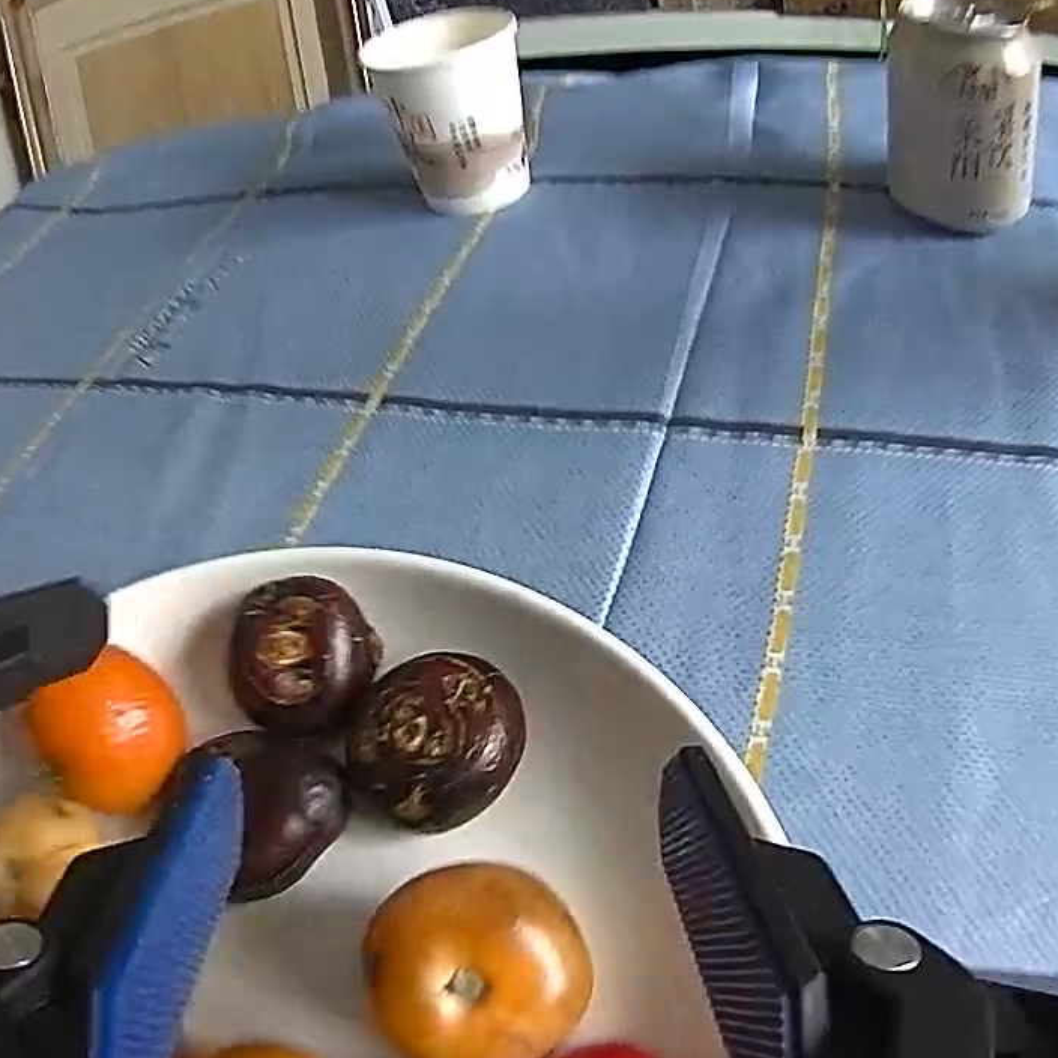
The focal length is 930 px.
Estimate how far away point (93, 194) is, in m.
0.57
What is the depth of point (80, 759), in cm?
20.9
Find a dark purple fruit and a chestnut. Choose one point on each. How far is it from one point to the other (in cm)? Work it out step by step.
Dark purple fruit: at (293, 794), depth ≈ 20.7 cm
Chestnut: at (435, 732), depth ≈ 20.5 cm
Difference in the image plane ≈ 3.7 cm
Depth difference = 20.7 - 20.5 = 0.2 cm
Distance = sqrt(difference in the image plane^2 + depth difference^2) = sqrt(3.7^2 + 0.2^2) = 3.7 cm
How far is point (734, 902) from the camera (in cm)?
9.0
